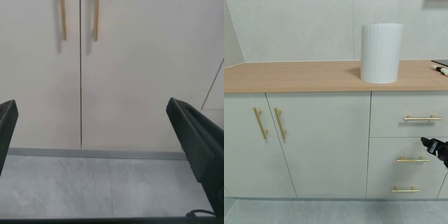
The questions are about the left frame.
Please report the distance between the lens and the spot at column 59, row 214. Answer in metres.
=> Approximately 0.72 metres
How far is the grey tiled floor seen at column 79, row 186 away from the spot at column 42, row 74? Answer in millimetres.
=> Approximately 491 millimetres
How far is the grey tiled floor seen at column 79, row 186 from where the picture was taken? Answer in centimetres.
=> Approximately 83 centimetres
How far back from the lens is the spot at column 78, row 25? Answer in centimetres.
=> Approximately 53 centimetres
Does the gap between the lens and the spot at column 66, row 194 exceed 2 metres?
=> No
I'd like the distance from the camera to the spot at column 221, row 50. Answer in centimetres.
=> Approximately 63 centimetres
